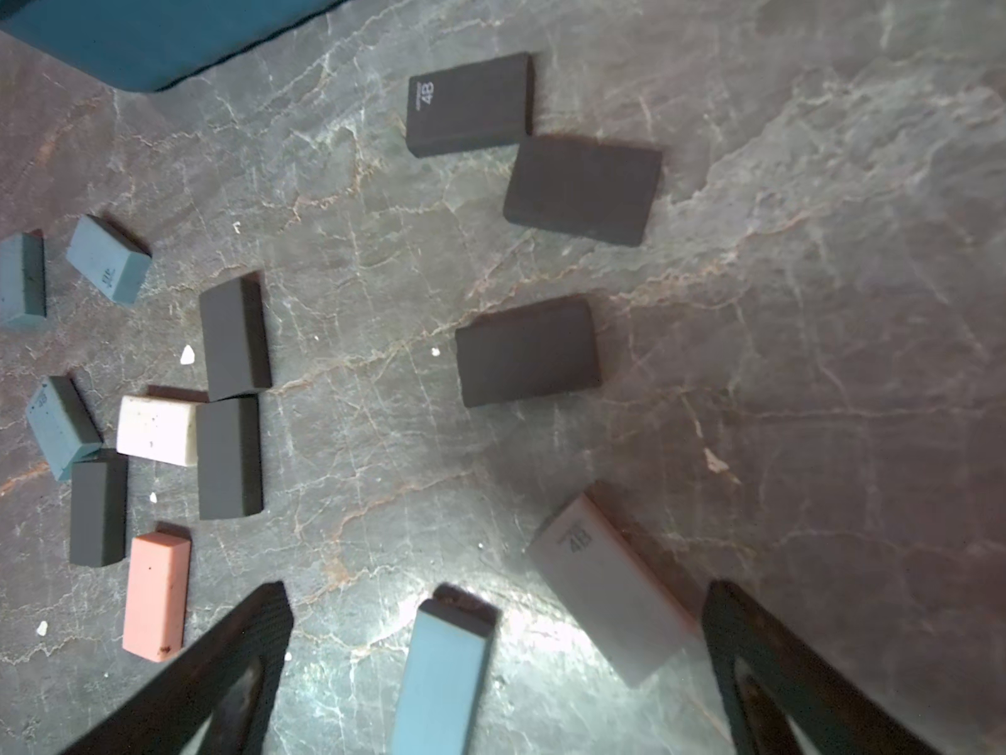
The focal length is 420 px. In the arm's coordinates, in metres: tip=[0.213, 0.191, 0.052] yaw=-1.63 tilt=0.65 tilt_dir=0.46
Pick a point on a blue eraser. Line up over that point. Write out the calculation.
Blue eraser: at (441, 680)
Going straight down, the gripper lands at: (538, 561)
Gap right in the image: about -0.031 m
Gap up in the image: about -0.038 m
Image right, in the arm's axes = (cos(yaw), sin(yaw)) = (cos(-1.63), sin(-1.63)) = (-0.059, -0.998)
Image up, in the arm's axes = (-sin(yaw), cos(yaw)) = (0.998, -0.059)
Move = gap right * image right + gap up * image up = -0.031 * (-0.059, -0.998) + (-0.038) * (0.998, -0.059) = (-0.036, 0.033) m
Target = tip + move = (0.213, 0.191) + (-0.036, 0.033) = (0.177, 0.224) m
Distance to move = sqrt((-0.036)^2 + 0.033^2) = 0.049 m
Lined up before the move (within 0.02 m)? 0.049 >= 0.02, so no
